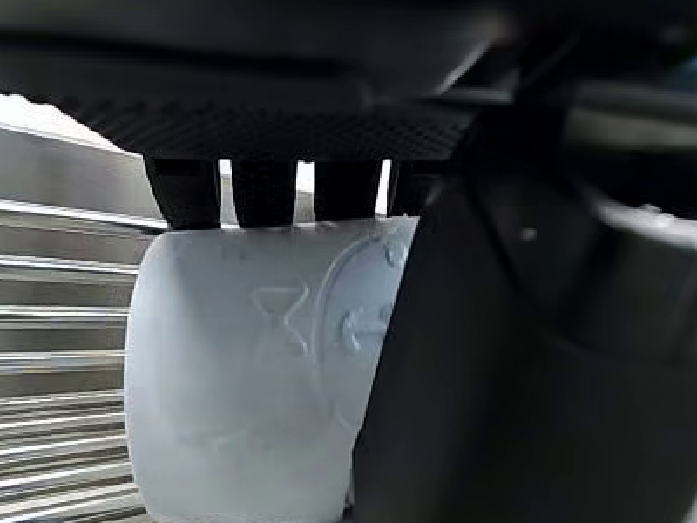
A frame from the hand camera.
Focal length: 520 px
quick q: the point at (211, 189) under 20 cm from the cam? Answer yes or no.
Yes
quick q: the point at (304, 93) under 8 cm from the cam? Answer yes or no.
Yes
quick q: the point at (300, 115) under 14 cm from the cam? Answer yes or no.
Yes
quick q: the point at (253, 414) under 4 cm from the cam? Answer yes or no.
No
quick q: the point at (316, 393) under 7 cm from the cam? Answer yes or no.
No
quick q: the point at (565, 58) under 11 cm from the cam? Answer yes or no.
Yes
